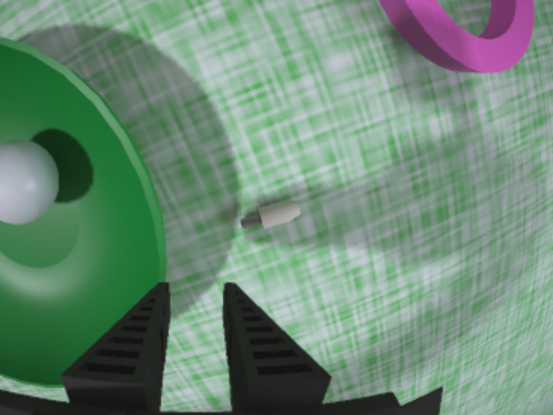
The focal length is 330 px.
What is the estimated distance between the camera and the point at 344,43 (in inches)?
6.23

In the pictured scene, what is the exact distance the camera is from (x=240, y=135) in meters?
0.166

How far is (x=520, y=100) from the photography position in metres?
0.186

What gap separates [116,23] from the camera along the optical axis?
0.444 feet

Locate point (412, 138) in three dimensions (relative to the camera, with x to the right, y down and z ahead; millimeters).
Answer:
(81, -40, 182)

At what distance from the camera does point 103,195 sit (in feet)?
0.515

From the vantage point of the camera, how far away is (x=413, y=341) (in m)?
0.239

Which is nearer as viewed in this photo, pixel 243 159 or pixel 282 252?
pixel 243 159

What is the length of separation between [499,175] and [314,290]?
155 millimetres

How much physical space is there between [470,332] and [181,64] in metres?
0.303

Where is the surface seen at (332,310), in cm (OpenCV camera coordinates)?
(3.9, 6.7, 21.3)

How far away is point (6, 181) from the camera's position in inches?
4.25

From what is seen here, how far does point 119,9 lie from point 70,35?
30mm

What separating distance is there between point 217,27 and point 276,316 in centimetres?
17.3

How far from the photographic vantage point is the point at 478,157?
193 millimetres
